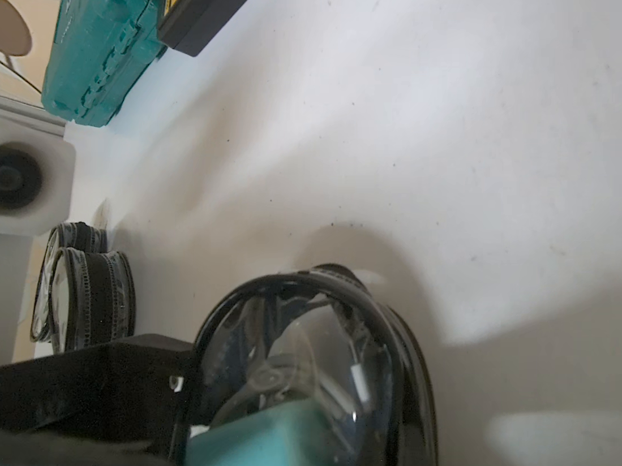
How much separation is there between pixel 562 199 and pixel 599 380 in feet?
0.128

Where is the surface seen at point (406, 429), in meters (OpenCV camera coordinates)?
(0.024, 0.045, 0.090)

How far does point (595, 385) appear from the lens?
73 millimetres

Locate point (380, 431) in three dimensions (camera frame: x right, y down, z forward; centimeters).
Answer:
(1.8, 4.6, 9.3)

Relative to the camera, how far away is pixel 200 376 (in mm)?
148

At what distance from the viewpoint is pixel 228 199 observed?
219 millimetres

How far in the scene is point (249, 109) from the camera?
0.713 feet

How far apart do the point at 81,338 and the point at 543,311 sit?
0.300 m

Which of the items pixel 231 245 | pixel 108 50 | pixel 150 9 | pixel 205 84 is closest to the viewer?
pixel 231 245

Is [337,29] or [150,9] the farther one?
[150,9]

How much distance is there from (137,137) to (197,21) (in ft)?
0.525

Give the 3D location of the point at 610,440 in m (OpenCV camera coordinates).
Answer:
(0.064, 0.041, 0.070)

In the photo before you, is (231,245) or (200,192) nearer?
(231,245)

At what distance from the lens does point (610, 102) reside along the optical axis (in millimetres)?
76

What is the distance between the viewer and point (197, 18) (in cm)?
25.9

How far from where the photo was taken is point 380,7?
143mm

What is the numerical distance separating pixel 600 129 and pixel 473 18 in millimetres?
53

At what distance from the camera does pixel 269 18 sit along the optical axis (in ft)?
0.714

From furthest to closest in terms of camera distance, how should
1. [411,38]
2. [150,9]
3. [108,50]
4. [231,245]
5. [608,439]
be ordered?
[108,50]
[150,9]
[231,245]
[411,38]
[608,439]

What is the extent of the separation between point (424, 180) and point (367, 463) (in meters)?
0.074

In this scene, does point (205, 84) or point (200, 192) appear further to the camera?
point (205, 84)

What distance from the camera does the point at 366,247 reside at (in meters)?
0.131

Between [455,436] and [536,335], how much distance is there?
36 millimetres
